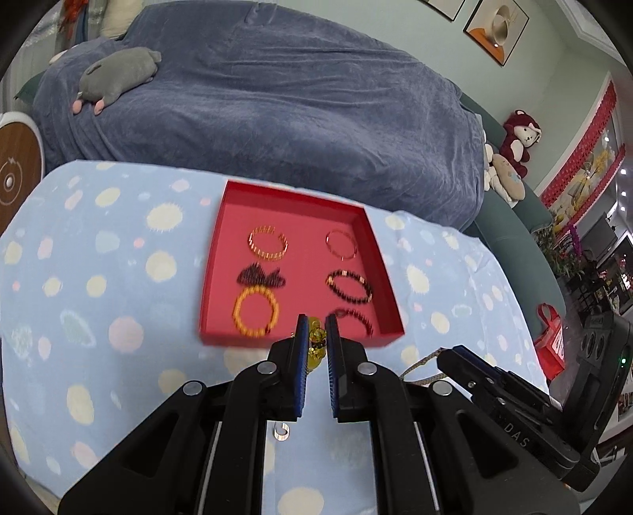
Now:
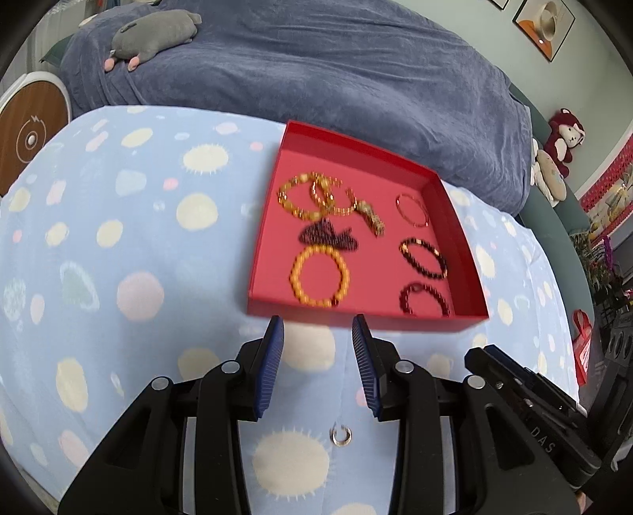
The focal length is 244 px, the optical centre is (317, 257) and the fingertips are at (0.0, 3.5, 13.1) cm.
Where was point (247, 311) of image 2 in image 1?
[203, 342]
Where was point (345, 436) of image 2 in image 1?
[284, 431]
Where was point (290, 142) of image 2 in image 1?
[231, 197]
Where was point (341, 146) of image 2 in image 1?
[274, 196]
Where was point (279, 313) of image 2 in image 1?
[227, 342]
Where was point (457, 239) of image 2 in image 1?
[378, 266]
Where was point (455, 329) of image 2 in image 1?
[382, 344]
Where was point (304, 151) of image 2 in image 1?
[243, 204]
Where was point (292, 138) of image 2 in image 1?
[232, 194]
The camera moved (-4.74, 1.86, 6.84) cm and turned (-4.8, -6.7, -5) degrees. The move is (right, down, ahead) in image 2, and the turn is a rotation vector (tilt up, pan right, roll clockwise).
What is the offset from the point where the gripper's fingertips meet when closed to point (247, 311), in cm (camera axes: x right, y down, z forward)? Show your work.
In image 1: (203, 342)
Lens distortion: too large to triangulate
Estimated depth ≈ 18.1 cm
Right of the camera ≈ -5.4 cm
Down from the camera ≈ 4.2 cm
Offset = (right, down, depth) - fingertips = (-5.4, 4.2, 18.1) - (0.0, 3.5, 13.1) = (-5.4, 0.7, 5.0) cm
Would closing now pinch that exact spot? no
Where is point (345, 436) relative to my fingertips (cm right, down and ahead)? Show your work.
In image 1: (284, 431)
Lens distortion: too large to triangulate
Estimated depth ≈ 15.9 cm
Right of the camera ≈ 2.3 cm
Down from the camera ≈ 14.6 cm
Offset = (right, down, depth) - fingertips = (2.3, 14.6, 15.9) - (0.0, 3.5, 13.1) = (2.3, 11.1, 2.8) cm
Would closing now pinch that exact spot? no
